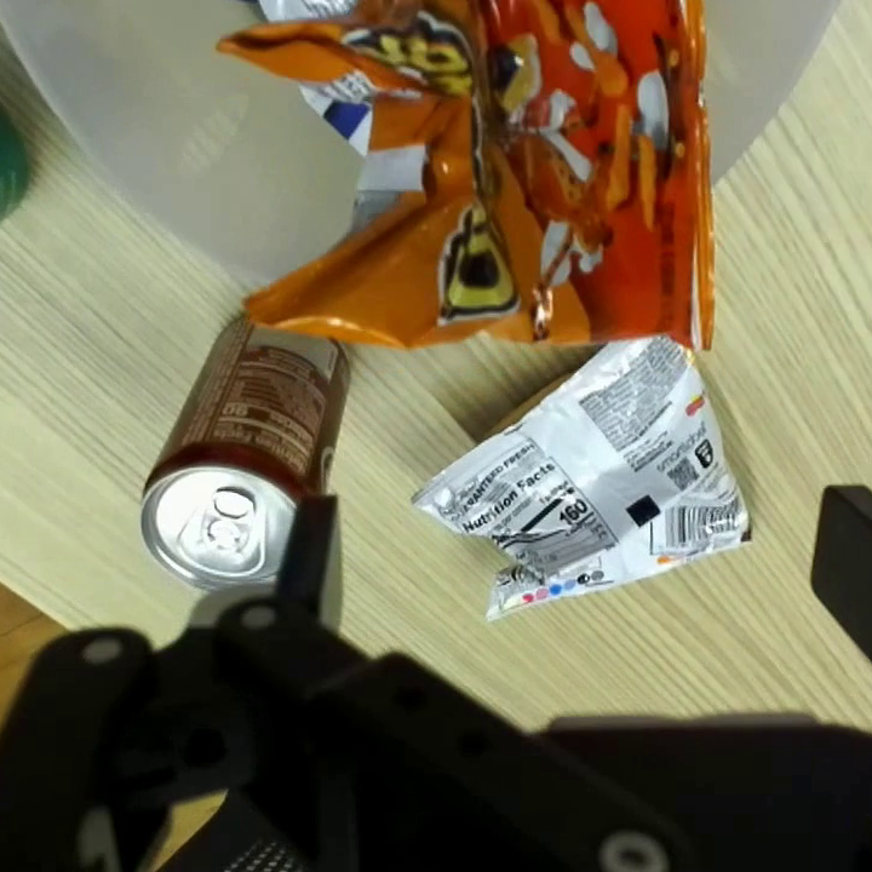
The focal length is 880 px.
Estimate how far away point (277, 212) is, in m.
0.263
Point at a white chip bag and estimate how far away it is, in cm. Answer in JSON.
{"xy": [595, 488], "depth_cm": 35.6}
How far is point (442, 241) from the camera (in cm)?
18.4
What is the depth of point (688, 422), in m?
0.347
